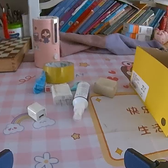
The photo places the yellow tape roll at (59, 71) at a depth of 44cm.
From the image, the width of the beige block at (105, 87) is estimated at 6cm.
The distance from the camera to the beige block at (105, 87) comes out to 42cm.
